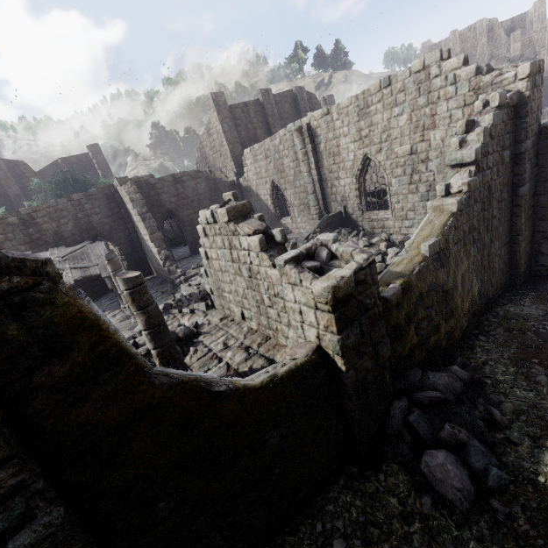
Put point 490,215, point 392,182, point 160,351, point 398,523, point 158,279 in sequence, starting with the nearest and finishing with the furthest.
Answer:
point 398,523 → point 160,351 → point 490,215 → point 392,182 → point 158,279

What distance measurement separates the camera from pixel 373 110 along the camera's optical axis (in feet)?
42.5

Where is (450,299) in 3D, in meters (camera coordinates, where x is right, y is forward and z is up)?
(5.12, 8.19, -0.75)

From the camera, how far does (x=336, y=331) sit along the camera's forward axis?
5.05 metres

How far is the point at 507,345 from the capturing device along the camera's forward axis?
8325 millimetres

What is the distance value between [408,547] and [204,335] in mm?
7343

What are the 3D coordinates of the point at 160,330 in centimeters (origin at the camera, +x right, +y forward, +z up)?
(-261, 639, -129)

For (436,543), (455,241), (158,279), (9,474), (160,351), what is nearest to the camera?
(9,474)

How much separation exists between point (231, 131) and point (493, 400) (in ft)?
81.2

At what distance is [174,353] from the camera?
21.8 ft

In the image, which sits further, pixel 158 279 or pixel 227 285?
pixel 158 279

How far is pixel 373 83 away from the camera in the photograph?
12.5 meters

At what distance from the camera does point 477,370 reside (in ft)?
25.5

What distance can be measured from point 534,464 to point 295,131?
54.4 ft

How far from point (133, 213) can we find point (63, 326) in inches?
670

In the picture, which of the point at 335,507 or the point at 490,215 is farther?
the point at 490,215

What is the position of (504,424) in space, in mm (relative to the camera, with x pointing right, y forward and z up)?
(5044, 6144, -3308)

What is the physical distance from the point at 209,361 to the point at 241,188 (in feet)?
64.9

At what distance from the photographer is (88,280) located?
776 inches

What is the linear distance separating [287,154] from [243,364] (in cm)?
1527

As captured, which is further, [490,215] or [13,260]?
[490,215]

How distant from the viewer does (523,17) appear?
2260 inches

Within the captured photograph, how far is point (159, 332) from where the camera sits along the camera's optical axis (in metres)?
6.38
